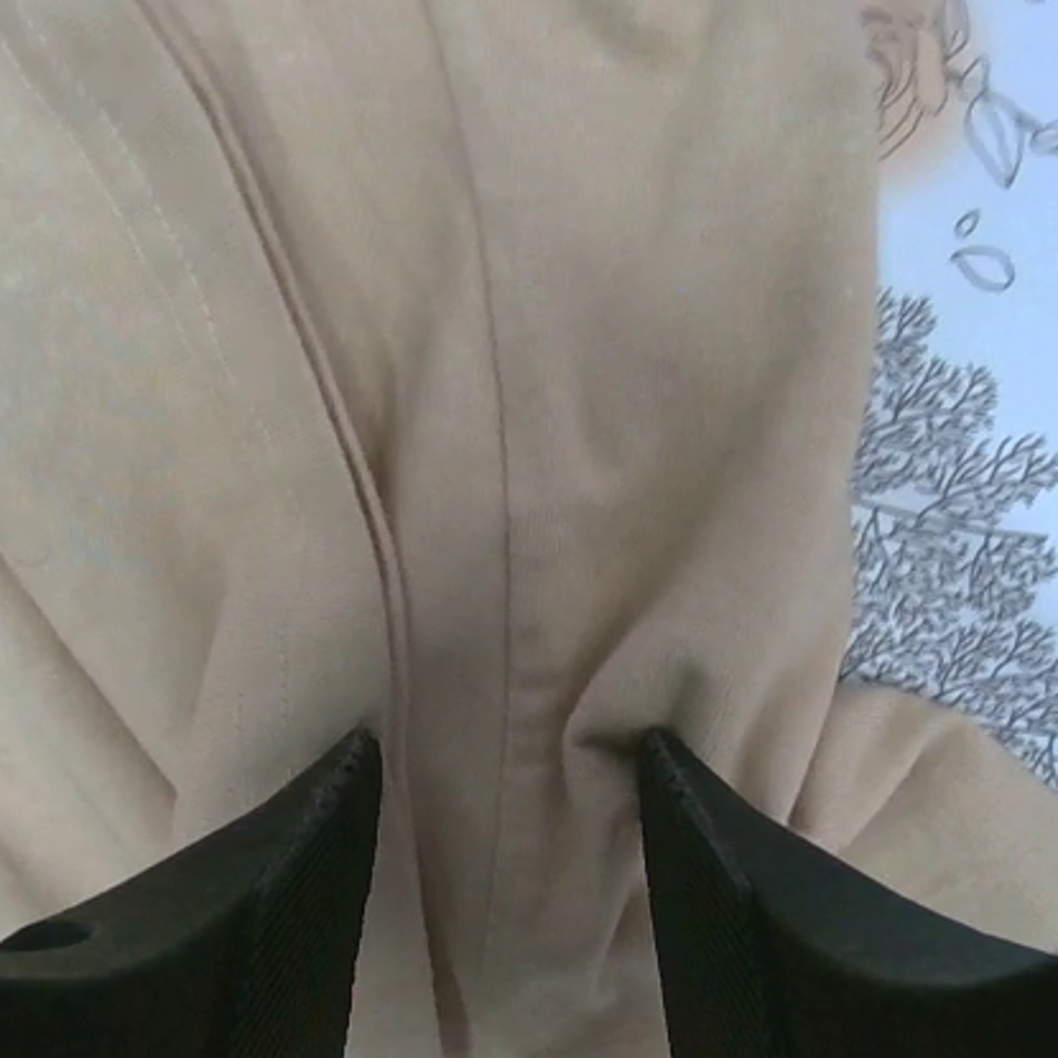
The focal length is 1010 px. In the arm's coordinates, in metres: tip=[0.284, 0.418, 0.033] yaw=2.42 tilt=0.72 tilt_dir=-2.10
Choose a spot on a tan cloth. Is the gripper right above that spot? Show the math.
Tan cloth: pixel (212, 383)
Where the gripper would land: (510, 746)
Offset right in the image ≈ -0.045 m
Offset up in the image ≈ 0.055 m
Image right, in the arm's axes = (cos(yaw), sin(yaw)) = (cos(2.42), sin(2.42)) = (-0.751, 0.661)
Image up, in the arm's axes = (-sin(yaw), cos(yaw)) = (-0.661, -0.751)
Move = offset right × image right + offset up × image up = -0.045 × (-0.751, 0.661) + 0.055 × (-0.661, -0.751) = (-0.003, -0.071) m
Goal = tip + move = (0.284, 0.418) + (-0.003, -0.071) = (0.281, 0.347) m
Distance to move = √((-0.003)² + (-0.071)²) = 0.071 m
Lined up (within 0.02 m)? 0.071 ≥ 0.02, so no
